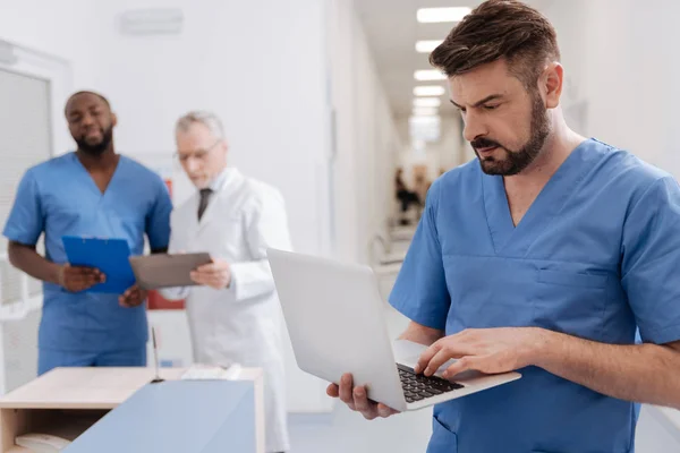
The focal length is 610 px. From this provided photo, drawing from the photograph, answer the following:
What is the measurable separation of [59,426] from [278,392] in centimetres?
76

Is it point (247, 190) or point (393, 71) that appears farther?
point (393, 71)

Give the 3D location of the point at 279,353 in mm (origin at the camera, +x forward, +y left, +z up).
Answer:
(2385, 236, -496)

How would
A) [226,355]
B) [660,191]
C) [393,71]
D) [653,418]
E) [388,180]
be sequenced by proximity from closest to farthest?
[660,191] → [226,355] → [653,418] → [393,71] → [388,180]

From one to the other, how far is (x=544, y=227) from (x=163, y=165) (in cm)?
274

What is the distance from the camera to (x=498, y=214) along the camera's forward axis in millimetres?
1139

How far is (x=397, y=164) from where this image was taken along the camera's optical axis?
14.4 m

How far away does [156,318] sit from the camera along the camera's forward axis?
346 cm

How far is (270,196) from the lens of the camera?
2.43m

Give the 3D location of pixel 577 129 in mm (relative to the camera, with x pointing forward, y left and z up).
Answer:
(4113, -1593, 650)

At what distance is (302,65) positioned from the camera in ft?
10.9

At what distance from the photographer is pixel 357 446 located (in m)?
3.03

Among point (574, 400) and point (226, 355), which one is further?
point (226, 355)

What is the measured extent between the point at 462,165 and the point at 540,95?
26 cm

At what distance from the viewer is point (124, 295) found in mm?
2262

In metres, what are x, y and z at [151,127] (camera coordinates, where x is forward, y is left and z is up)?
(3.43, 1.06, 0.56)

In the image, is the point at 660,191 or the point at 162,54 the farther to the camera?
the point at 162,54

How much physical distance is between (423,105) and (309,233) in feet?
31.9

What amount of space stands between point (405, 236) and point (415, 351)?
30.3 ft

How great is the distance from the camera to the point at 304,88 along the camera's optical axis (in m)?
3.33

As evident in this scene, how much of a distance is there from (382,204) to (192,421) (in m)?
7.74

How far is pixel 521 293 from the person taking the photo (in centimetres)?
104

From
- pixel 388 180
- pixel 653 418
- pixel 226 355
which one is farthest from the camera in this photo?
pixel 388 180
